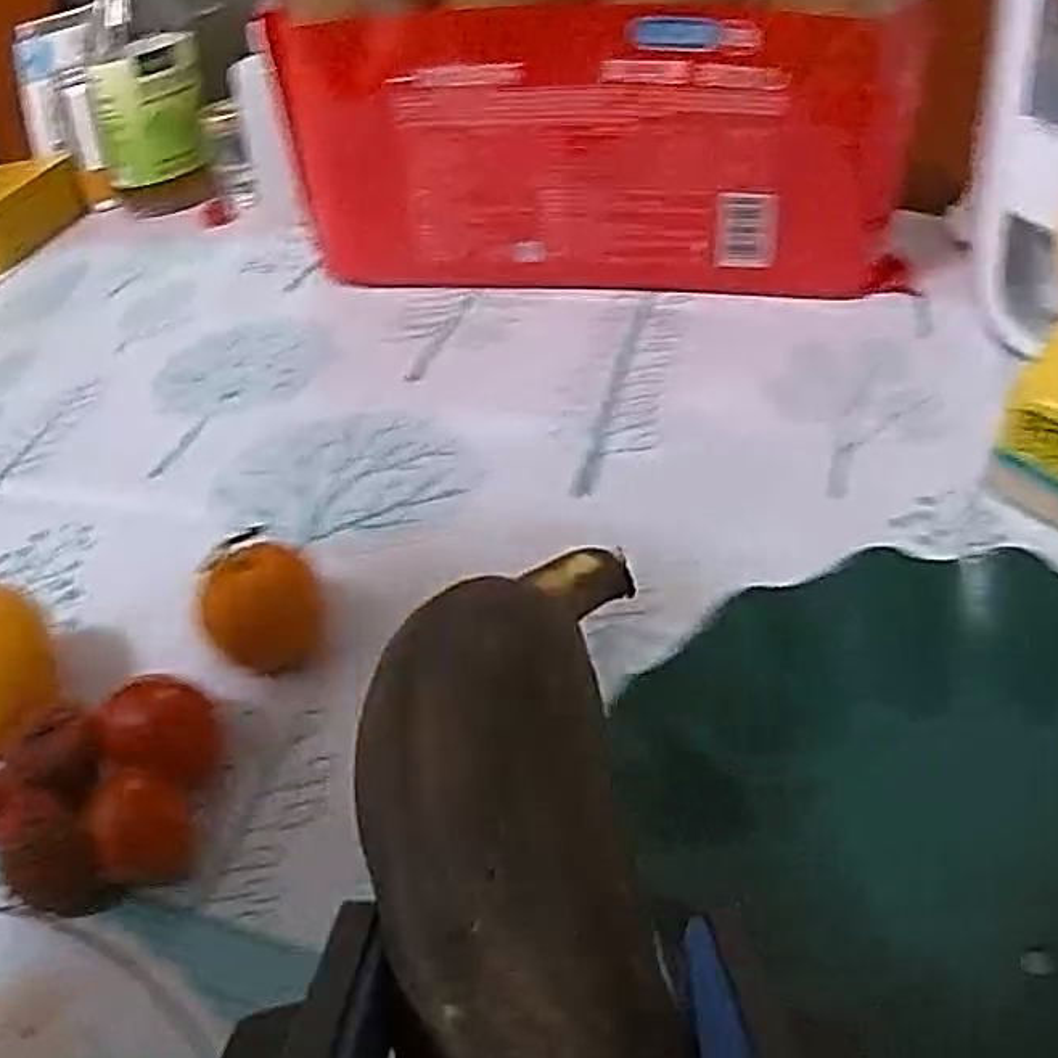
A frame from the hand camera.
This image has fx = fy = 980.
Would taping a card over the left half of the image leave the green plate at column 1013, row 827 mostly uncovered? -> Yes
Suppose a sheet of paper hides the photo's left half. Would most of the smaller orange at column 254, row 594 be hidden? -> Yes
